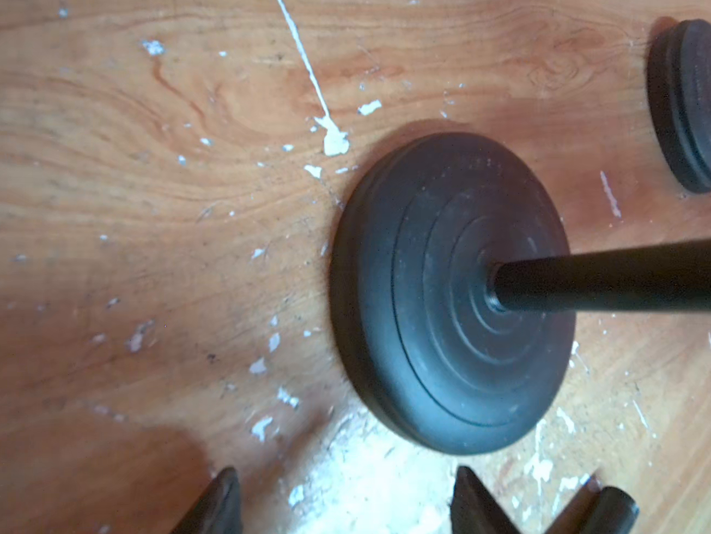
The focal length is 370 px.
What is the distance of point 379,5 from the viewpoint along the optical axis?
0.474 feet

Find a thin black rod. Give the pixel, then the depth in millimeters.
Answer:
(676, 277), 81 millimeters

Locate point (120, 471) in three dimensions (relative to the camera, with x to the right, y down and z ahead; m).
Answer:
(-0.059, 0.048, 0.088)

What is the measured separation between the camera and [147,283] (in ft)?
0.315

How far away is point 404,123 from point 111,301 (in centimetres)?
11.4

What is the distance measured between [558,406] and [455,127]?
128mm

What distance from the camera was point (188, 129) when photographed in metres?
0.105

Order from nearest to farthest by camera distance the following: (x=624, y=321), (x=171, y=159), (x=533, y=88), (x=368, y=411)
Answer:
(x=171, y=159) → (x=368, y=411) → (x=533, y=88) → (x=624, y=321)

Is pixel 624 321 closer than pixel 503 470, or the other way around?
pixel 503 470

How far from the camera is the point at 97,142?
94mm

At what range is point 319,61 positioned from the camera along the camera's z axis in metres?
0.129

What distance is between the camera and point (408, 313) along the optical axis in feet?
0.370

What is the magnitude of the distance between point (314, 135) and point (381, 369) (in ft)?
0.246

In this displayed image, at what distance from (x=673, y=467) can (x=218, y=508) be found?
0.875 ft

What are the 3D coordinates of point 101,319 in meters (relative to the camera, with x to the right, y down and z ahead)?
(-0.064, 0.013, 0.090)

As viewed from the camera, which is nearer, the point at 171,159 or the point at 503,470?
the point at 171,159

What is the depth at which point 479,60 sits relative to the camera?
17.0cm

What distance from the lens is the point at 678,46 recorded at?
9.61 inches
